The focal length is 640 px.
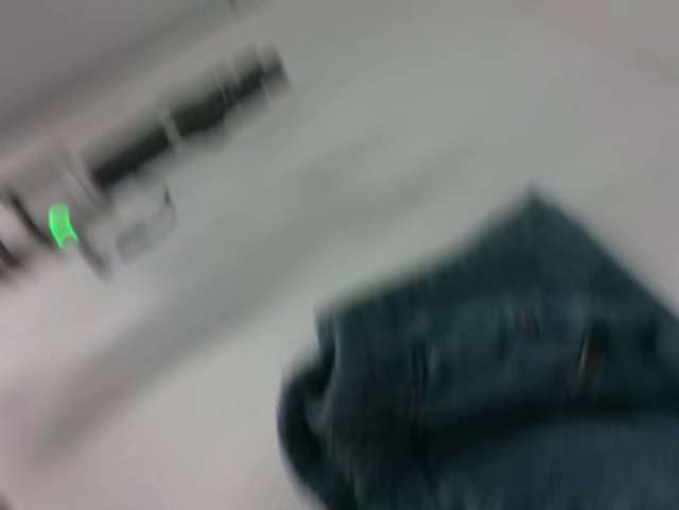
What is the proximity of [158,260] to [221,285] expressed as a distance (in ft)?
0.217

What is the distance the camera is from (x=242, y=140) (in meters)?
0.564

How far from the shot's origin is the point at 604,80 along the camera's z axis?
1.590ft

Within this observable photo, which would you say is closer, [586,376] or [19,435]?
[586,376]

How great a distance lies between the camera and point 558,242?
411 millimetres

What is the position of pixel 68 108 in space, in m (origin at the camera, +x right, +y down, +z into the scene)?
(-0.286, -0.152, 0.669)

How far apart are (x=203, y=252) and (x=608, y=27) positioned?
366mm

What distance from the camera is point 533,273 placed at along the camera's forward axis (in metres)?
0.403

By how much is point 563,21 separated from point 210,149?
31.6 centimetres

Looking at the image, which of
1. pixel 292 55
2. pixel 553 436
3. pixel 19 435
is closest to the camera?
pixel 553 436

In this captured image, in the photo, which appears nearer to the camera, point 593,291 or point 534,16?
point 593,291

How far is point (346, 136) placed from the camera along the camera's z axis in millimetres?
529

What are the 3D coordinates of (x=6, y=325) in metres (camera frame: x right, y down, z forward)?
(-0.267, 0.054, 0.511)

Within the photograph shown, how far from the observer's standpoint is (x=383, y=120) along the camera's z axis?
52.7cm

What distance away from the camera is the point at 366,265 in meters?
0.447

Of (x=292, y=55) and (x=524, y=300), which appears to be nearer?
(x=524, y=300)

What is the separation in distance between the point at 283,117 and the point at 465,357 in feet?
0.948

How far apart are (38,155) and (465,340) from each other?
0.472m

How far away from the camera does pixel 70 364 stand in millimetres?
470

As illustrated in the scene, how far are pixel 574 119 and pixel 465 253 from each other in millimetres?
138

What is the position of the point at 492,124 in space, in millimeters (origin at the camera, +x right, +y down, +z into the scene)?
(111, -100, 491)

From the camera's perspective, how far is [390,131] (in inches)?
20.39

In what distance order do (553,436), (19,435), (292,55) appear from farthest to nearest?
1. (292,55)
2. (19,435)
3. (553,436)
